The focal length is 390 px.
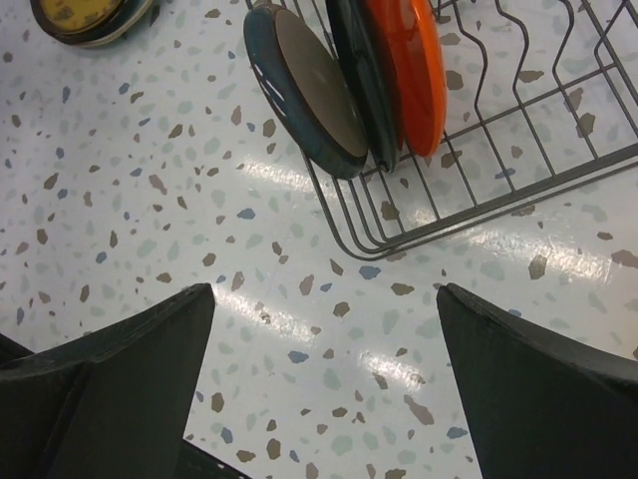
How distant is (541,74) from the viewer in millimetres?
322

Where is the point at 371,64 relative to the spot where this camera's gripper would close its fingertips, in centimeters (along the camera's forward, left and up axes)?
(7.5, -2.7, 12.2)

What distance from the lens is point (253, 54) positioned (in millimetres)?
235

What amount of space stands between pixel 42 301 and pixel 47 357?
474mm

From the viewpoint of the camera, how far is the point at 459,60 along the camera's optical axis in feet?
1.12

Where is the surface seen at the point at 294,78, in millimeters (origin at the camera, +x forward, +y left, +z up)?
(239, 20, 102)

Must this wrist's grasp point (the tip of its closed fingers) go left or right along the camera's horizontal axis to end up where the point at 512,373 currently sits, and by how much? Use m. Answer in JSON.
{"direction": "right", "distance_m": 0.044}

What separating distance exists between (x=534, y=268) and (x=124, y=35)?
0.51 meters

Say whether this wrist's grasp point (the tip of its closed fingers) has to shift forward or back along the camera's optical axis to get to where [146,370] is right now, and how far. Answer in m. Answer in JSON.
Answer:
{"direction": "back", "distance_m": 0.053}

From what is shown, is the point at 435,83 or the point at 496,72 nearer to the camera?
the point at 435,83

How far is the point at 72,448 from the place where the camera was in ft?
0.23

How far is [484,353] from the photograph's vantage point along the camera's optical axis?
0.11 m

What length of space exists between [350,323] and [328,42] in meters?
0.27

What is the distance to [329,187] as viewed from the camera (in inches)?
14.45

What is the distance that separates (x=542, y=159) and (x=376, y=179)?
0.449 ft

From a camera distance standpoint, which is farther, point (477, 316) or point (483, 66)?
point (483, 66)

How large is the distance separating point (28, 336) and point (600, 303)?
59.0 cm

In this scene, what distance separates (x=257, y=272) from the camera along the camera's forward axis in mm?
381

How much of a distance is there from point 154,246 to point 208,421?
0.19 metres

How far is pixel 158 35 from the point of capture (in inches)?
17.36

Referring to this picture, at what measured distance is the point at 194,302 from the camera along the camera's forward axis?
0.13 m

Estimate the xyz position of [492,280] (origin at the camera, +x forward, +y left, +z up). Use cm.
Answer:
(32.0, -13.6, -2.9)

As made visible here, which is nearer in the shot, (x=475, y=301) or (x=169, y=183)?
(x=475, y=301)

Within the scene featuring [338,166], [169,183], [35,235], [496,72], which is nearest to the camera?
[338,166]

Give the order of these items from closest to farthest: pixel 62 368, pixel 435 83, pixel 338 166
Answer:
pixel 62 368 < pixel 435 83 < pixel 338 166

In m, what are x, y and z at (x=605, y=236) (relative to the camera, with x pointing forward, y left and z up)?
(0.299, -0.215, 0.007)

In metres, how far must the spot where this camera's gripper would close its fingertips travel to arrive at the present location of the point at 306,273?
0.22
